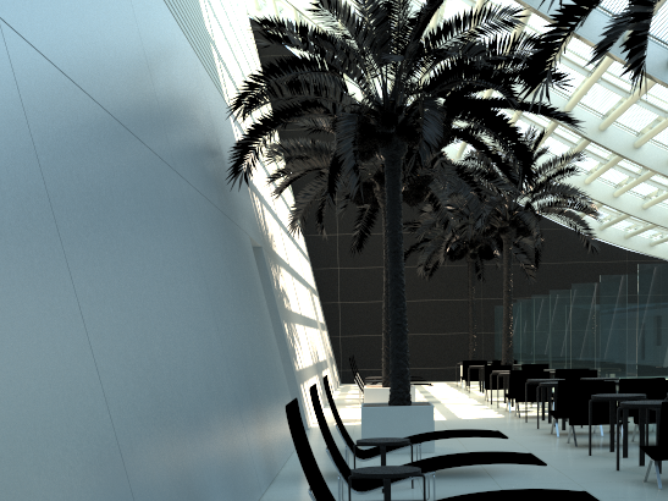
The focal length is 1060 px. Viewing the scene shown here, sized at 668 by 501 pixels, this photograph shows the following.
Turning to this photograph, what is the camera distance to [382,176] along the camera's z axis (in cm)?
2031

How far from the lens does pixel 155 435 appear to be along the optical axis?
21.6ft

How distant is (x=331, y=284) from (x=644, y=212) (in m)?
11.9

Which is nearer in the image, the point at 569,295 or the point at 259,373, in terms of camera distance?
the point at 259,373

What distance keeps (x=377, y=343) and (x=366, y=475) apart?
3155 cm

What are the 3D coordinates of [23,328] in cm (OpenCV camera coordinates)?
(-134, 34, 469)

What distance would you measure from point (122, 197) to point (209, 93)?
30.2 ft

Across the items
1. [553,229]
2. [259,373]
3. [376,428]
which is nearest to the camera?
[259,373]

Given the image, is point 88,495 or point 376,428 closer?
point 88,495

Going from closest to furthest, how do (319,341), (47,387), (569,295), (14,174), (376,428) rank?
1. (47,387)
2. (14,174)
3. (376,428)
4. (569,295)
5. (319,341)

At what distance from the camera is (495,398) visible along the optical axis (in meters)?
27.0

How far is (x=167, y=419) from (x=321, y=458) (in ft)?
23.2

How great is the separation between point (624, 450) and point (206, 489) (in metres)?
7.05

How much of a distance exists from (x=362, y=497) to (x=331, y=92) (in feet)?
20.5

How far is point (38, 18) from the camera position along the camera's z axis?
6765mm

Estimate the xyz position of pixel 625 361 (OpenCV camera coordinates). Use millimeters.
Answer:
(5474, 2028, 19863)

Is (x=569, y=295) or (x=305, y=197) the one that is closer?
(x=305, y=197)

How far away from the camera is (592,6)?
10.2 metres

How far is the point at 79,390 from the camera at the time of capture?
17.2 feet

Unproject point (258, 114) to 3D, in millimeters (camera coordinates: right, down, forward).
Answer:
(-1980, -3467, 29623)

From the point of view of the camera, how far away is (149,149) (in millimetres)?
9564

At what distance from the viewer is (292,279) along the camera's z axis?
25.7 metres

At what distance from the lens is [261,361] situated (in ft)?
45.9
